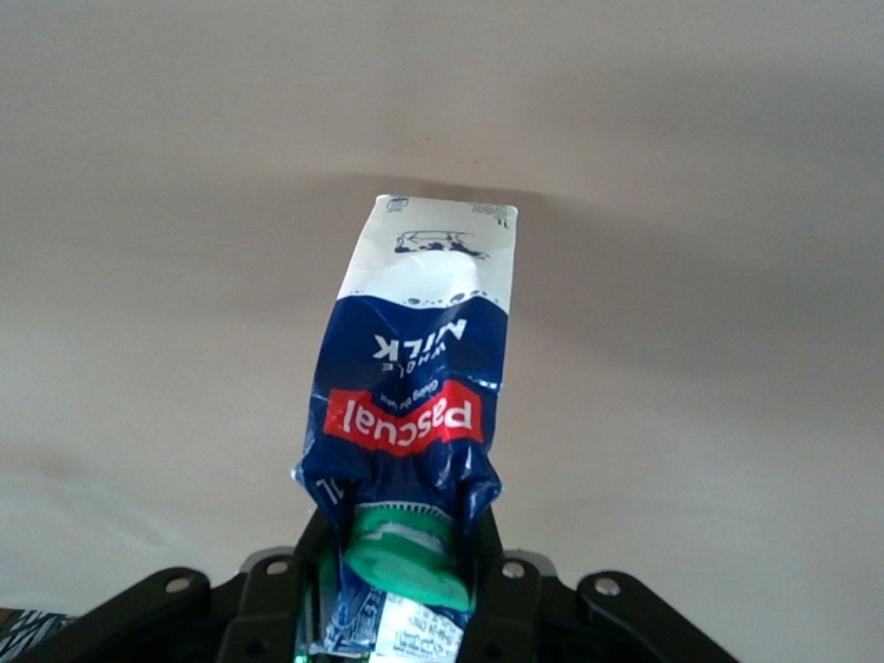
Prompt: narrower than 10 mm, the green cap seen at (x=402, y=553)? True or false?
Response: False.

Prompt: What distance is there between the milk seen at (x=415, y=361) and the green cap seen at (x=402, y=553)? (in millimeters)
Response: roughly 60 mm

